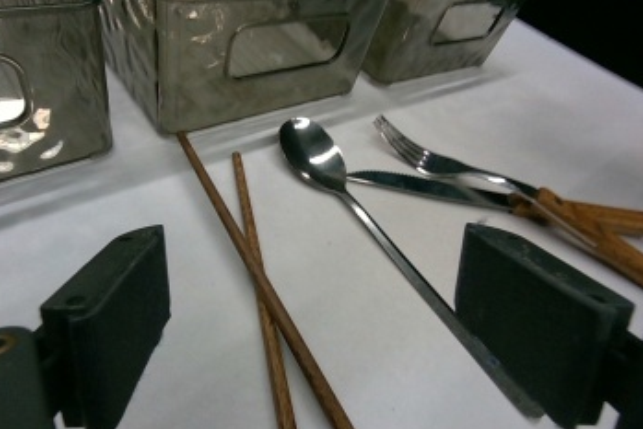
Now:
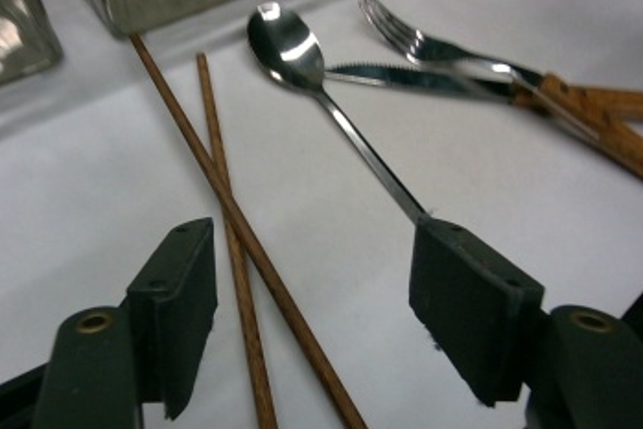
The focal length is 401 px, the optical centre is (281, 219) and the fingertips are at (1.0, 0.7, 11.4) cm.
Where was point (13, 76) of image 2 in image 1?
[66, 160]
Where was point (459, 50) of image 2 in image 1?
[461, 165]
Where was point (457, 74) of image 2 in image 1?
[461, 185]
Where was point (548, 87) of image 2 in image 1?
[544, 198]
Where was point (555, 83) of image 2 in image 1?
[550, 196]
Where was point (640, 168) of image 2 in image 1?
[637, 275]
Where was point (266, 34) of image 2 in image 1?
[296, 140]
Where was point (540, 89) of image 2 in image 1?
[537, 200]
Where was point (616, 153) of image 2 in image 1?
[614, 261]
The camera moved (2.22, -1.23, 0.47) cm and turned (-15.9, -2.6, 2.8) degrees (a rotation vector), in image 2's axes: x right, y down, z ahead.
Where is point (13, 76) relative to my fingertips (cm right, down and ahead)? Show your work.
Match in image 1: (66, 160)
Lens distortion: small
Without the rotation = (66, 160) rotated by (15.9, 2.6, -2.8) degrees = (67, 53)
Disparity in x = 67 - 13 = 54 px
Pixels from centre = 67 - 281 = -214 px
Depth = (focal length · move right - pixels from centre · move ahead) / disparity = (401 · 2.22 - (-214) · 0.47) / 54 = (890.22 - (-100.58)) / 54 = 990.8 / 54 = 18.3 cm
Right of the camera ≈ -12.3 cm
Down from the camera ≈ -6.7 cm
Offset = (right, down, depth) - fingertips = (-12.3, -6.7, 18.3) - (1.0, 0.7, 11.4) = (-13.3, -7.4, 6.9) cm
If I closed now, would that point be between the fingertips? no
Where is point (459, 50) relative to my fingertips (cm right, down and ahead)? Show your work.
Match in image 1: (461, 165)
Lens distortion: small
Without the rotation = (461, 165) rotated by (15.9, 2.6, -2.8) degrees = (494, 31)
Disparity in x = 494 - 459 = 35 px
Pixels from centre = 494 - 281 = 213 px
Depth = (focal length · move right - pixels from centre · move ahead) / disparity = (401 · 2.22 - 213 · 0.47) / 35 = (890.22 - 100.11) / 35 = 790.11 / 35 = 22.6 cm
Right of the camera = (x - centre x) · depth / focal length = (459 - 281) · 22.6 / 401 = 10.0 cm
Down from the camera = (y - centre y) · depth / focal length = (50 - 219) · 22.6 / 401 = -9.5 cm
Offset = (right, down, depth) - fingertips = (10.0, -9.5, 22.6) - (1.0, 0.7, 11.4) = (9.0, -10.2, 11.2) cm
If I closed now, would that point be between the fingertips? no
